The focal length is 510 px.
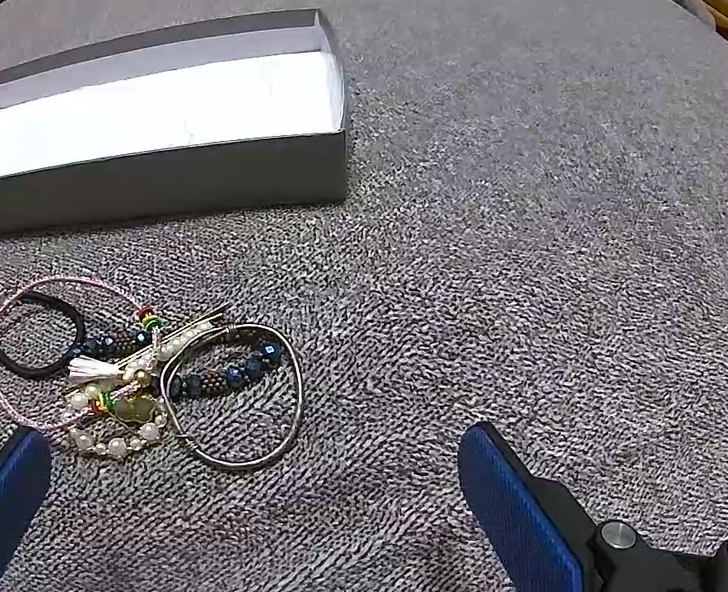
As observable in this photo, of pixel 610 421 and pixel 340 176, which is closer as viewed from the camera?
pixel 610 421

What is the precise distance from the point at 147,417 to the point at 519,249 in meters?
0.160

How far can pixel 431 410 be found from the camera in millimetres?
166

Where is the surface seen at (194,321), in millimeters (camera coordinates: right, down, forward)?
(-60, 9, 173)

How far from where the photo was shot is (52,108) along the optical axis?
12.64 inches

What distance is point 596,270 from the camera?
0.204 meters

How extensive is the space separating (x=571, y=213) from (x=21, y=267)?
26.4 centimetres

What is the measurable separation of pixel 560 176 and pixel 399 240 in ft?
0.348

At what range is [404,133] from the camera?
0.272 m

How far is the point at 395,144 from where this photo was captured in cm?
26.4

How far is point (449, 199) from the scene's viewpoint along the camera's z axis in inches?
9.14

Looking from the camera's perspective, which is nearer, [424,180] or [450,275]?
[450,275]

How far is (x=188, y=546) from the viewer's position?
13.4 cm

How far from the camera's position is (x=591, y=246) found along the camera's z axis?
213 millimetres

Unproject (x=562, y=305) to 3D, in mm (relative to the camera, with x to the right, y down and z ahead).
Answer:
(80, 4, 192)

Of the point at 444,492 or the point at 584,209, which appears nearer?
the point at 444,492

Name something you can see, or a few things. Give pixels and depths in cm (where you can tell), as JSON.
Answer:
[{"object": "bed cover", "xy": [585, 263], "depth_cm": 20.5}, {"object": "metal bangle", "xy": [235, 395]}]

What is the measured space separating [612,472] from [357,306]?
0.372 feet
